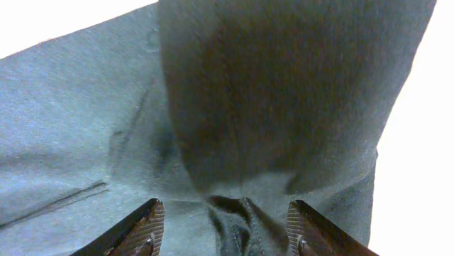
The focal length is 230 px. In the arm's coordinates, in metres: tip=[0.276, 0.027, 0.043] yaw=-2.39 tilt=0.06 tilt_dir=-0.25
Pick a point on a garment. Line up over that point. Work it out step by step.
Garment: pixel (95, 123)
Going straight down, the gripper lands at: (227, 157)
Error right in the image ≈ -0.075 m
Error up in the image ≈ 0.021 m
Image right, in the arm's axes = (cos(yaw), sin(yaw)) = (cos(-2.39), sin(-2.39)) = (-0.731, -0.683)
Image up, in the arm's axes = (-sin(yaw), cos(yaw)) = (0.683, -0.731)
Move = error right × image right + error up × image up = -0.075 × (-0.731, -0.683) + 0.021 × (0.683, -0.731) = (0.069, 0.036) m
Target = tip + move = (0.276, 0.027) + (0.069, 0.036) = (0.345, 0.063) m
Length of the move = √(0.069² + 0.036²) = 0.078 m
Lined up to begin with (within 0.02 m)? 0.078 ≥ 0.02, so no
